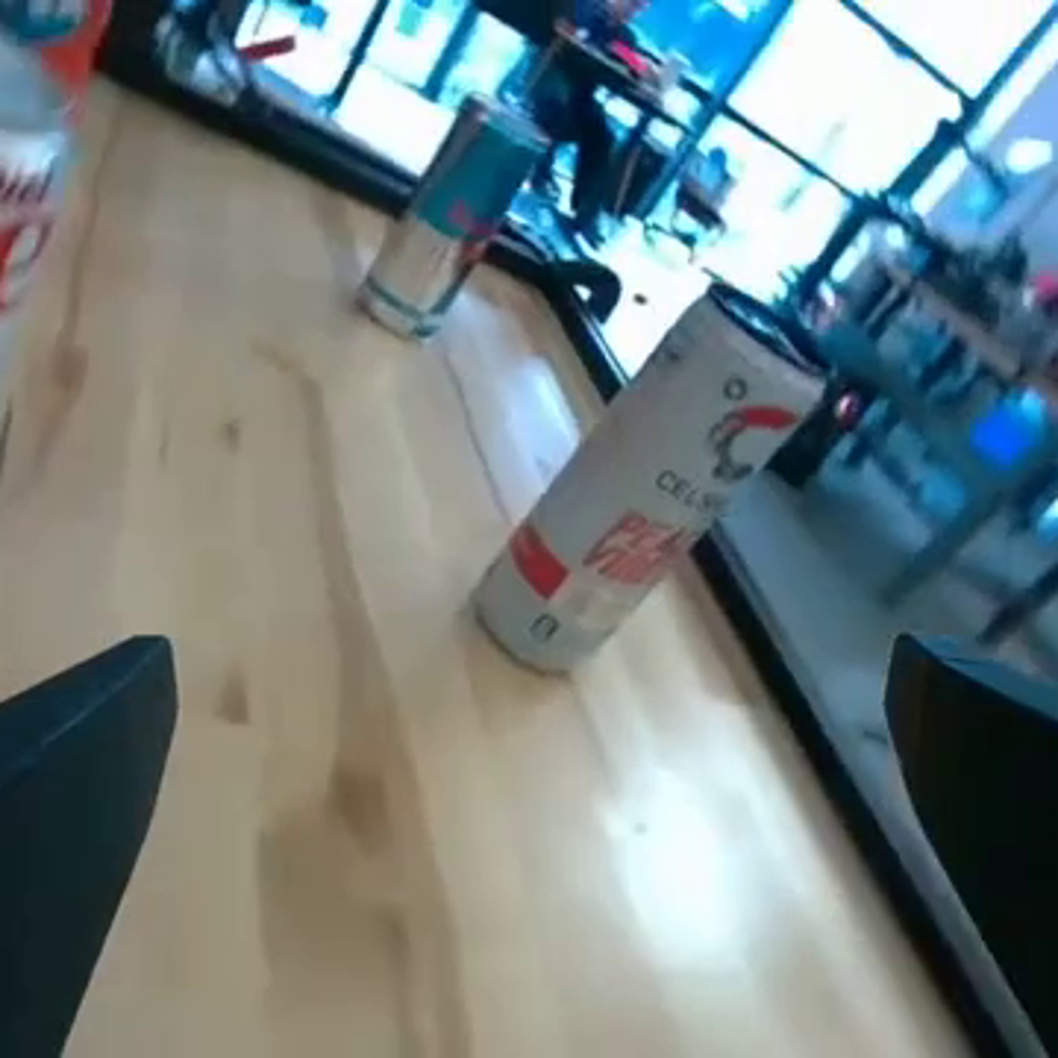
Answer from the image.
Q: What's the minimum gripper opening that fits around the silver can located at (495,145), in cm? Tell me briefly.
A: For the silver can located at (495,145), the width is 5.0cm.
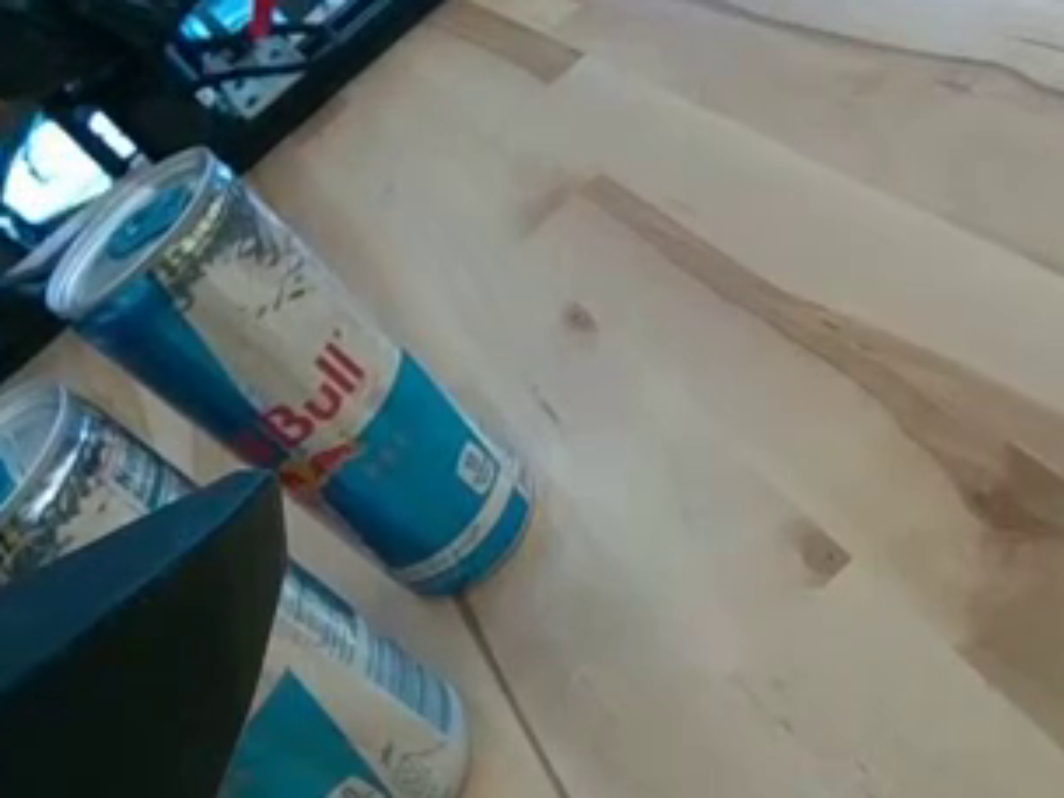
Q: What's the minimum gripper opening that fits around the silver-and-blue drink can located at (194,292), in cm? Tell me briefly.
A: For the silver-and-blue drink can located at (194,292), the width is 4.8cm.
